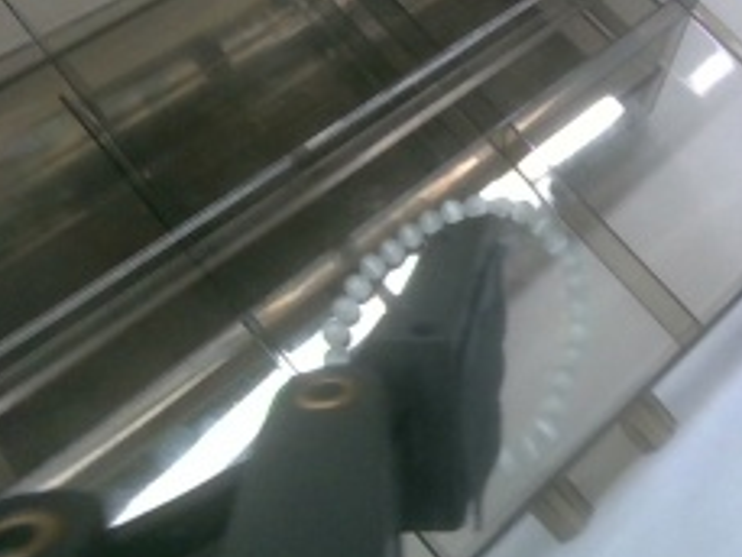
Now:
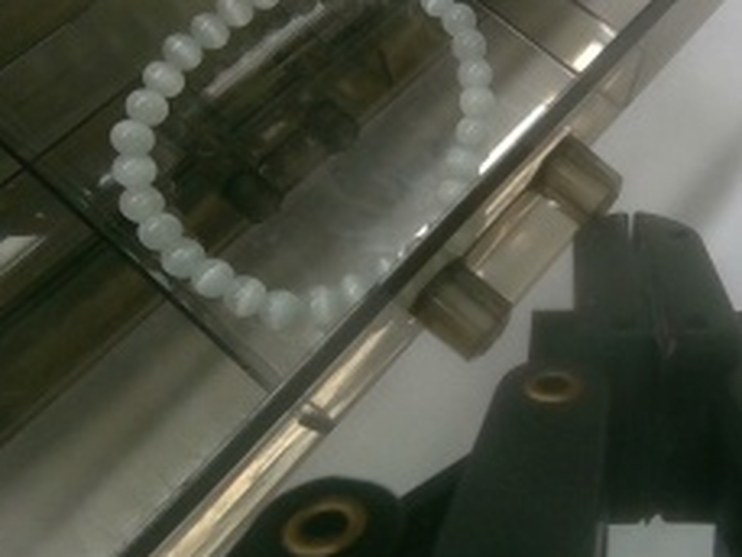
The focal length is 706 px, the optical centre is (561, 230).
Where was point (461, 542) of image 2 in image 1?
on the gripper
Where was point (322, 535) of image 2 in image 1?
on the gripper
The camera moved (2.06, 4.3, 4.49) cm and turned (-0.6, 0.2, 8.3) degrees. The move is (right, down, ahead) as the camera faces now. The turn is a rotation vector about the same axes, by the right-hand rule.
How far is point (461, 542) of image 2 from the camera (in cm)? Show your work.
In image 1: it moves with the camera, so can't triangulate
Estimated depth ≈ 5.3 cm
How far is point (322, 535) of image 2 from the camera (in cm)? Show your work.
In image 1: it moves with the camera, so can't triangulate
Estimated depth ≈ 5.8 cm
